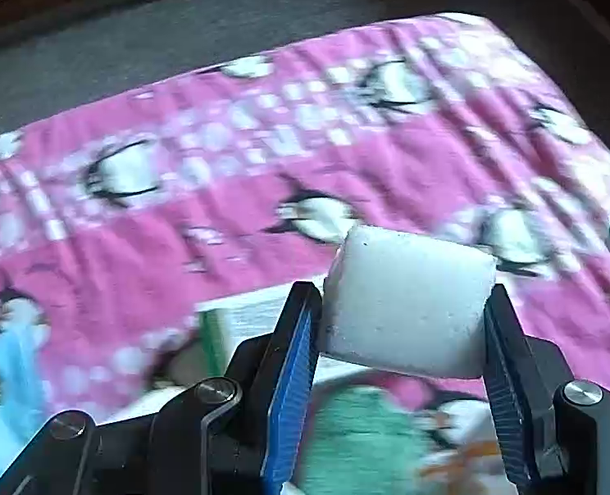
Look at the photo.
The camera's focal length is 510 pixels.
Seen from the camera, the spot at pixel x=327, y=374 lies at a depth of 22.7 centimetres.
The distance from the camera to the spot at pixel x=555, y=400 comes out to 8.1 centimetres.
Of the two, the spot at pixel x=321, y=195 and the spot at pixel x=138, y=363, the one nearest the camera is the spot at pixel x=138, y=363.
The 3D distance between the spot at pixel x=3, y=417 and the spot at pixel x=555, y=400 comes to 24.6 centimetres.
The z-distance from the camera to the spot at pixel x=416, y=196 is 30.0 centimetres.
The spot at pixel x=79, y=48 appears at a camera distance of 109.2 centimetres.
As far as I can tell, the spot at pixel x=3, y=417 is 21.4 centimetres from the camera.
